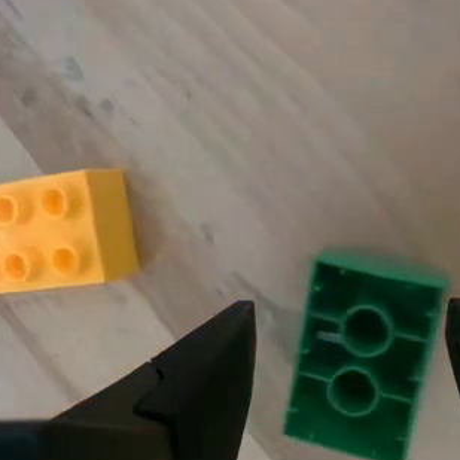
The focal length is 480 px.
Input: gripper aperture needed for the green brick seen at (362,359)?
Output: 3.0 cm.
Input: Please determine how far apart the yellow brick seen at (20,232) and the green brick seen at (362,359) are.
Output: 9.8 cm.
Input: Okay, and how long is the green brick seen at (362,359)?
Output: 4.6 cm.
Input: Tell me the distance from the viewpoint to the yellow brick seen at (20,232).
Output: 13.1 cm.
